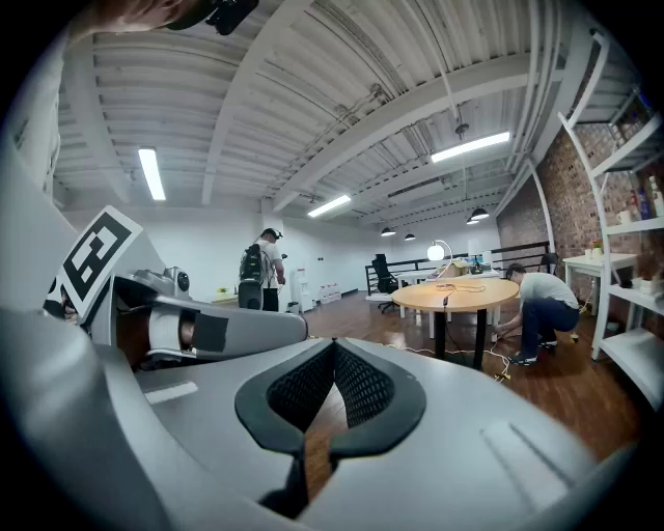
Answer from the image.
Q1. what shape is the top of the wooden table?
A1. round

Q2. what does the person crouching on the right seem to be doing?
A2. handling something near the floor

Q3. Compute the depth of pixel (303, 196) in camera coordinates. (Unit: metres) Roughly is fine. Just the number.
A3. 3.7

Q4. quick check: pixel (452, 218) or the lamp at (438, 252) closer to cam?
A4. lamp at (438, 252)

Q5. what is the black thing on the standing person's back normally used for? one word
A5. carrying

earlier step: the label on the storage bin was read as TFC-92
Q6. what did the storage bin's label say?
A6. TFC-92

